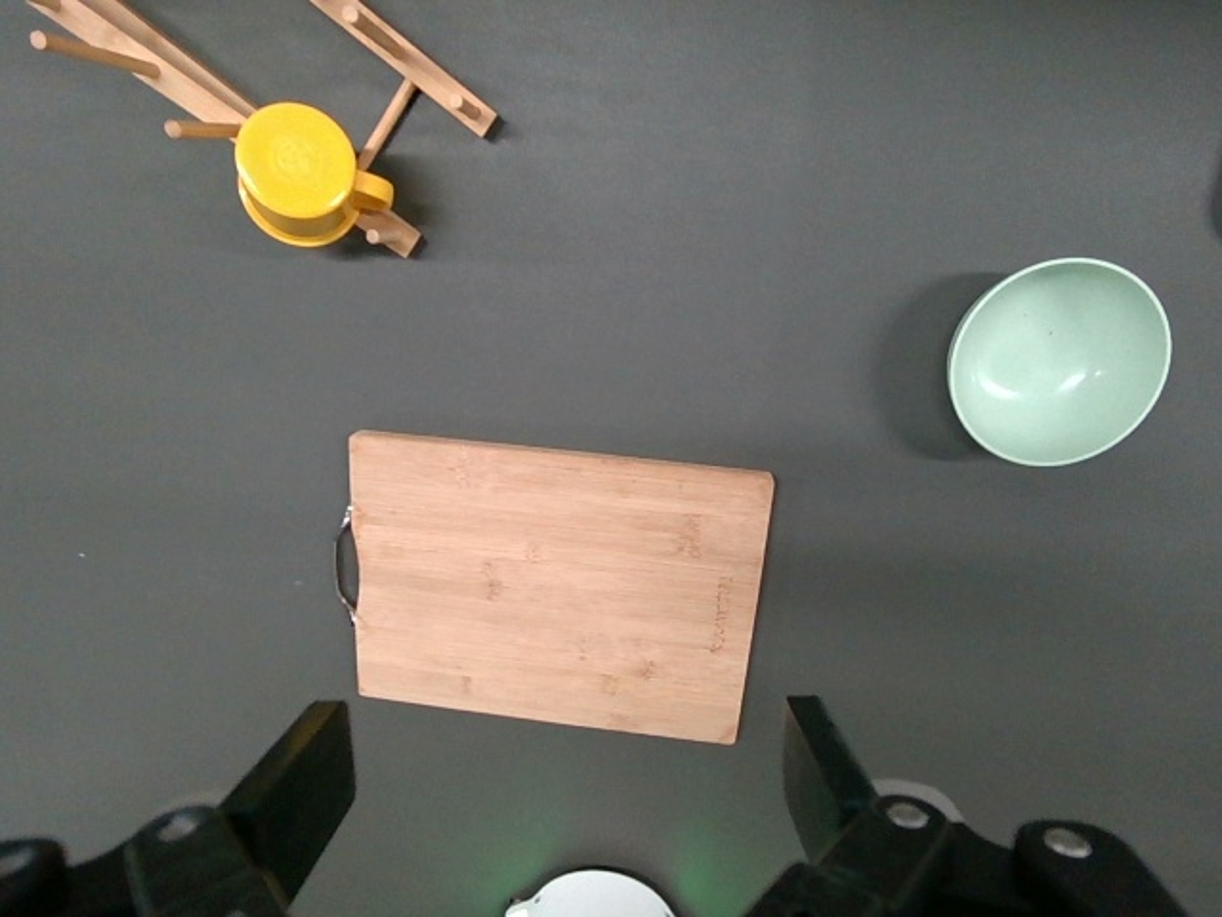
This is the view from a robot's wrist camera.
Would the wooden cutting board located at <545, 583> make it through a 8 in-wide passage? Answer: no
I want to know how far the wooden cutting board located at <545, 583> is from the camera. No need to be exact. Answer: 24 in
